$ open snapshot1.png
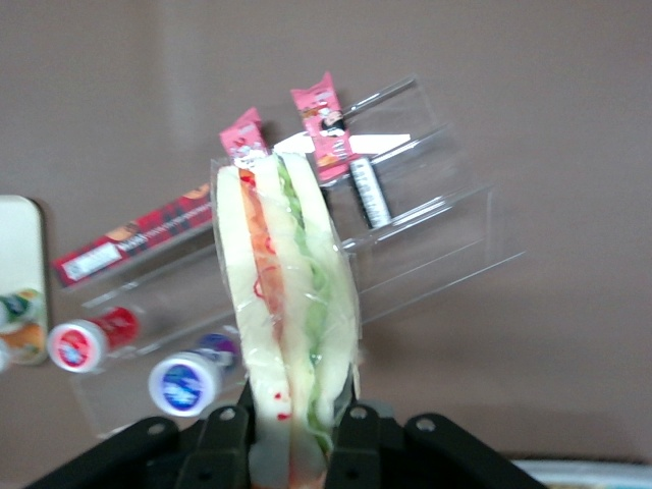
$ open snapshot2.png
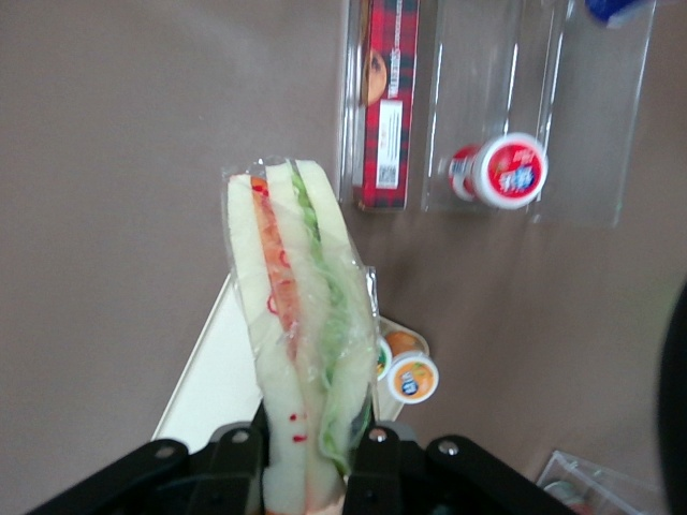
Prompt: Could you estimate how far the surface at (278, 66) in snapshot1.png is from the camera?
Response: Around 0.54 meters.

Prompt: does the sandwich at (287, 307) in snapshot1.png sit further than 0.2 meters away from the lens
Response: nope

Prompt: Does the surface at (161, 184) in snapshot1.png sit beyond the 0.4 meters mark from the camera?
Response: yep

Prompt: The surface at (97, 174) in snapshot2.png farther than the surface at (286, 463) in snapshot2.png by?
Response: Roughly 0.33 meters.

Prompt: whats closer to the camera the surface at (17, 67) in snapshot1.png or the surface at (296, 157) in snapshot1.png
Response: I'd say the surface at (296, 157) in snapshot1.png.

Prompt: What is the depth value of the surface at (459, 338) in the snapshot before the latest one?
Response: The camera is 0.55 meters from the surface at (459, 338) in the snapshot before the latest one.

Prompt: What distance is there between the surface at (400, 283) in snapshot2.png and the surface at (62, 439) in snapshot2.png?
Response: approx 0.46 meters

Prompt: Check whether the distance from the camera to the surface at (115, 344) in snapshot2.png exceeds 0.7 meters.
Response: nope

